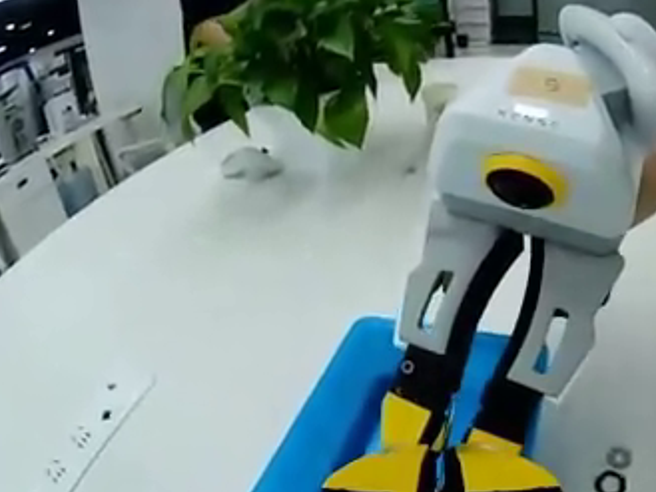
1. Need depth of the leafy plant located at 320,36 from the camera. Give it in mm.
Around 433 mm.
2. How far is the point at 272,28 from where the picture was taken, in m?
It's roughly 0.475 m from the lens.
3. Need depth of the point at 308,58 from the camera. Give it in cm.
It's about 47.1 cm away.
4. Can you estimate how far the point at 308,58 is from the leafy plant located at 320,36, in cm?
Around 4.2 cm, point to point.
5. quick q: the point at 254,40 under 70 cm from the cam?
yes
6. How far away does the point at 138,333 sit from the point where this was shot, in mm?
About 401 mm from the camera.
